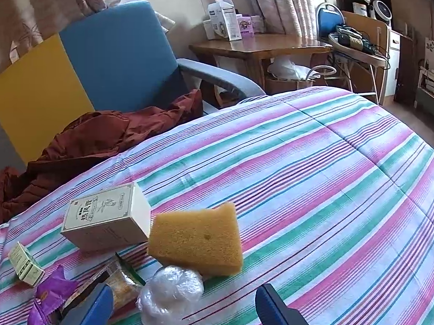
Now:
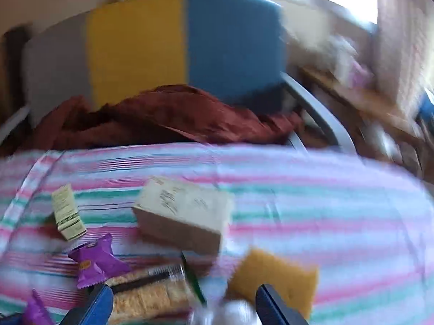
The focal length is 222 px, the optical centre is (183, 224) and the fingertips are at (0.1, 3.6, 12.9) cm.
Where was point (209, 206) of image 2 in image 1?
[116, 200]
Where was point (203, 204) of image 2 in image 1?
[111, 202]
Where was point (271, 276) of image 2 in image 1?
[185, 231]
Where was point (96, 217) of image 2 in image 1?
[47, 257]
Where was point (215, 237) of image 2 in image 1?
[131, 224]
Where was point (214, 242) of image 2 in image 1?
[136, 229]
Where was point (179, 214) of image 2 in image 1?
[94, 219]
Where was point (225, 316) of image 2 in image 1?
[155, 284]
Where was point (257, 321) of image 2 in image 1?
[188, 277]
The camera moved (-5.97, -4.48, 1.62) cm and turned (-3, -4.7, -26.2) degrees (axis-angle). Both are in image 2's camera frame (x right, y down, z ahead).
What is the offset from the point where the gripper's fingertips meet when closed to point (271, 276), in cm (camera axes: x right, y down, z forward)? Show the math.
Match in image 1: (185, 231)
Lens distortion: too large to triangulate
Depth ≈ 17.3 cm
Right of the camera ≈ 7.4 cm
Down from the camera ≈ 4.4 cm
From the fingertips = (right, down, depth) − fingertips = (7.4, 4.4, 17.3) − (0.1, 3.6, 12.9) = (7.3, 0.8, 4.4) cm
Between the fingers? no
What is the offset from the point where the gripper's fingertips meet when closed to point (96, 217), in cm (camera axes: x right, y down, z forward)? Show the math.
Match in image 1: (47, 257)
Lens distortion: too large to triangulate
Depth ≈ 28.3 cm
Right of the camera ≈ -11.8 cm
Down from the camera ≈ -1.0 cm
From the fingertips = (right, down, depth) − fingertips = (-11.8, -1.0, 28.3) − (0.1, 3.6, 12.9) = (-11.9, -4.6, 15.4) cm
Between the fingers? no
